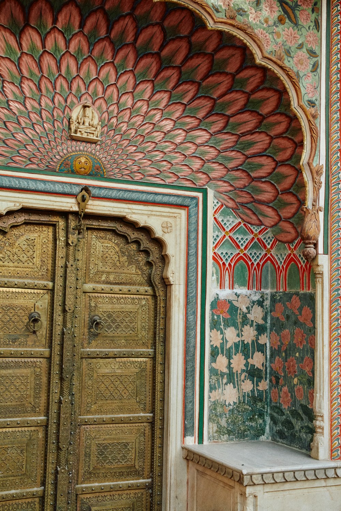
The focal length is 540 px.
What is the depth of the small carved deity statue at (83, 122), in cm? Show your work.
Edge pixels: (85, 102), (85, 141)
Physical size ≈ 23.3 cm
Apparent size = 141 - 102 = 39 px
Depth = focal length × physical size / apparent size = 540 × 23.3 / 39 = 322.6 cm
